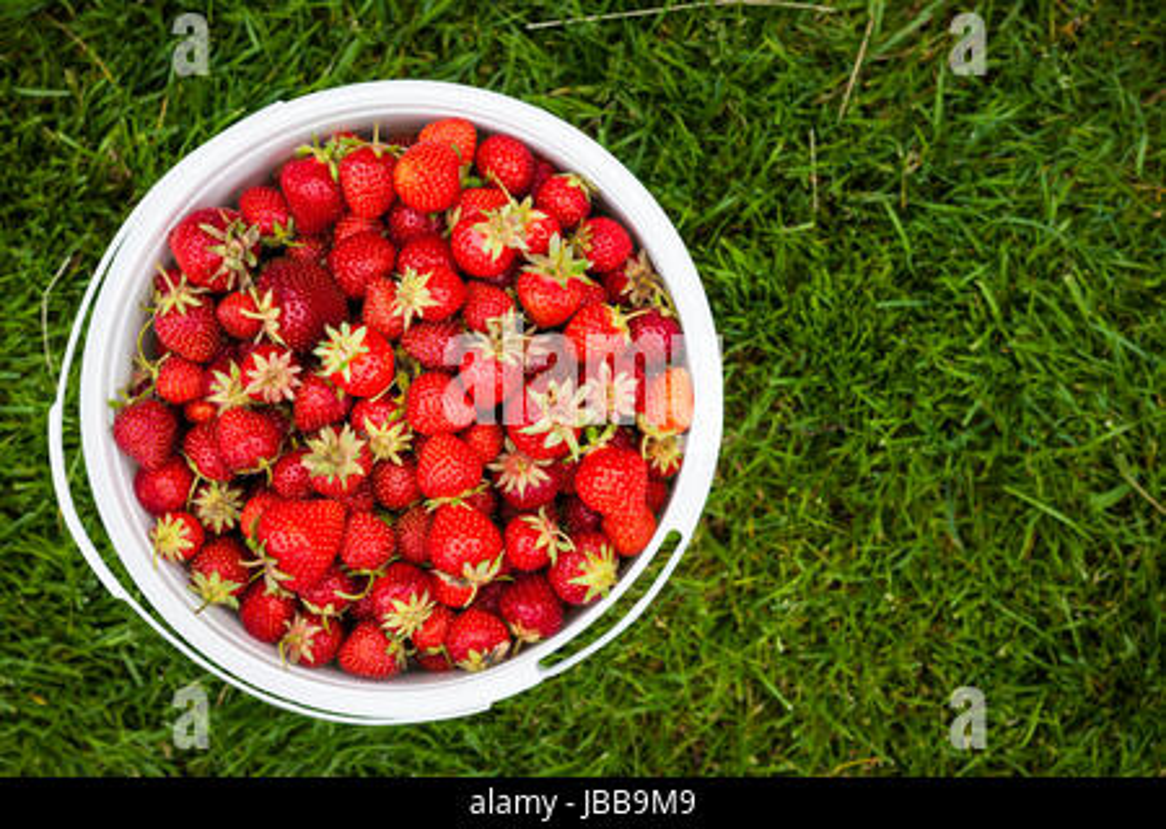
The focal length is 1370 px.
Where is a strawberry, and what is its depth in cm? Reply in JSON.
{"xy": [301, 540], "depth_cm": 53.4}
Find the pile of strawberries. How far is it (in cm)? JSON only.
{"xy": [405, 400], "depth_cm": 54.0}
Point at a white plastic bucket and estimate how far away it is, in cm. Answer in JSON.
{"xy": [123, 330], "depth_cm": 55.8}
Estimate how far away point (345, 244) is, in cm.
54.5
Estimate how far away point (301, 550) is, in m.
0.536
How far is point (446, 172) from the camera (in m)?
0.539
